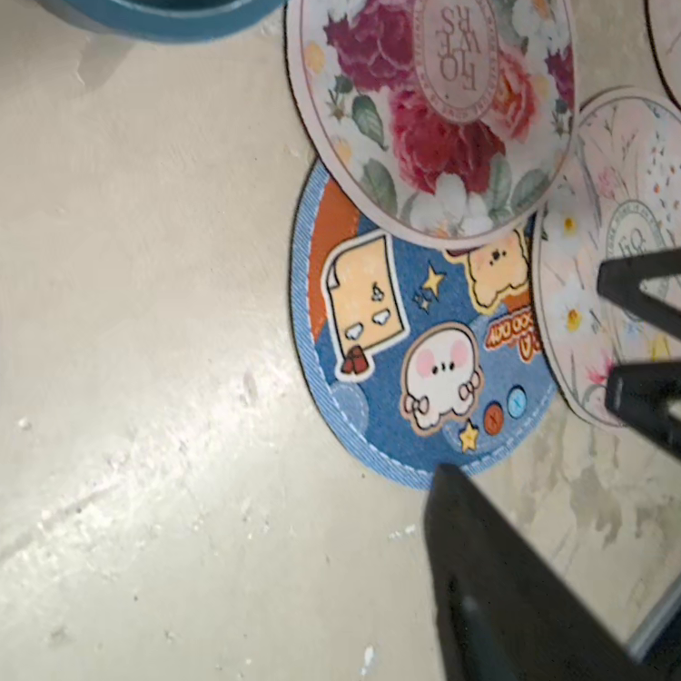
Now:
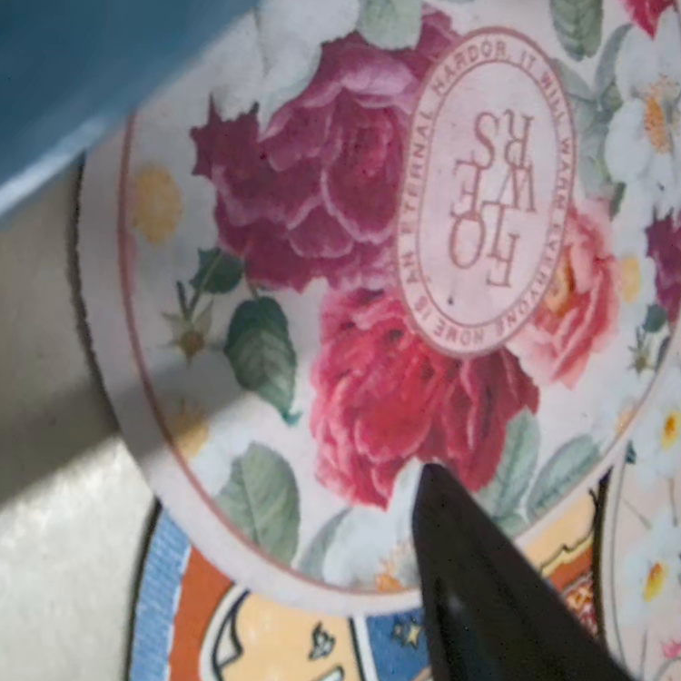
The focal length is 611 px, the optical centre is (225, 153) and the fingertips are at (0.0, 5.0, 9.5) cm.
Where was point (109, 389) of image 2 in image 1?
[310, 130]
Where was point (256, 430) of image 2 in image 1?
[371, 153]
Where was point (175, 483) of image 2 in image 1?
[342, 173]
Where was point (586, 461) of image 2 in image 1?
[541, 184]
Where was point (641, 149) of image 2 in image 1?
[534, 19]
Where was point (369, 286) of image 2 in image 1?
[407, 89]
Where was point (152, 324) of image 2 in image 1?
[322, 107]
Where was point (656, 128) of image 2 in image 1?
[541, 7]
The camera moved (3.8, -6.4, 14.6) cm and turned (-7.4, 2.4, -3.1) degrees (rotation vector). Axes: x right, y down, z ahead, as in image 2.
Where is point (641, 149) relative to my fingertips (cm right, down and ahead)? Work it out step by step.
In image 1: (534, 19)
Lens distortion: small, but non-square pixels can throw off triangulation
Estimated depth ≈ 16.5 cm
Right of the camera = (x - centre x) × depth / focal length = (641 - 225) × 16.5 / 611 = 11.2 cm
Down from the camera = (y - centre y) × depth / focal length = (149 - 153) × 16.5 / 611 = -0.1 cm
Offset = (right, down, depth) - fingertips = (11.2, -0.1, 16.5) - (0.0, 5.0, 9.5) = (11.2, -5.1, 7.0) cm
Would closing now pinch that exact spot? no
